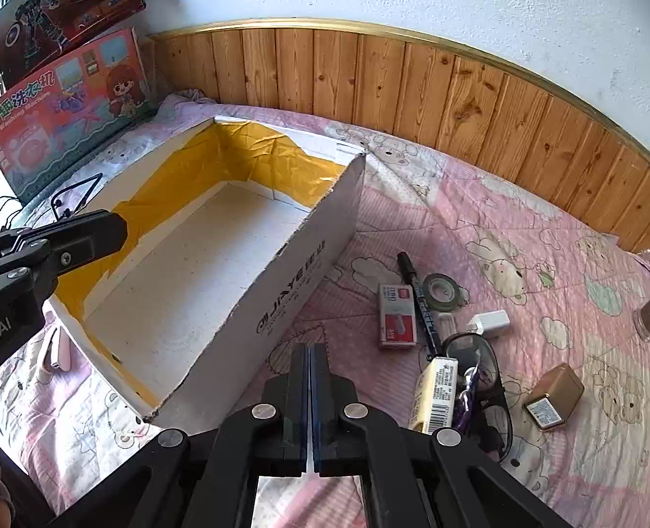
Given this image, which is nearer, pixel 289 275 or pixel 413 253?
pixel 289 275

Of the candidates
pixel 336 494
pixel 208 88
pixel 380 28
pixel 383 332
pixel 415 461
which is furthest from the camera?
pixel 208 88

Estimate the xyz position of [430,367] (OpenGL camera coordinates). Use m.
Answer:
(0.089, -0.085, -0.228)

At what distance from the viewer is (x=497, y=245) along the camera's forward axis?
0.38 m

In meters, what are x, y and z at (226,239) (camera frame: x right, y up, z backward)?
(-0.125, 0.032, -0.367)

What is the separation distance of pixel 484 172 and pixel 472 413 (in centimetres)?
45.1

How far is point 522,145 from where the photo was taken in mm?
446

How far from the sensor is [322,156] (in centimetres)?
32.7

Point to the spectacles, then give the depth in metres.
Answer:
(487, 381), 0.232 metres

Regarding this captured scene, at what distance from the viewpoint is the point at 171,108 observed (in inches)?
24.81

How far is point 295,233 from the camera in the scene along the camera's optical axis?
206mm

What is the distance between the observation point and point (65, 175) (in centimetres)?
47.8

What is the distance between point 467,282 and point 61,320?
1.361ft

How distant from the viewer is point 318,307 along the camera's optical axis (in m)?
0.31

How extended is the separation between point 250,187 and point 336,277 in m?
0.20

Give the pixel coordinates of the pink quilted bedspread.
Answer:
(573,454)

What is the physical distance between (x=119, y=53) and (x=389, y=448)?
0.93 metres

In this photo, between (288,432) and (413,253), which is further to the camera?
(413,253)

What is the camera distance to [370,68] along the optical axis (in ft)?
1.57
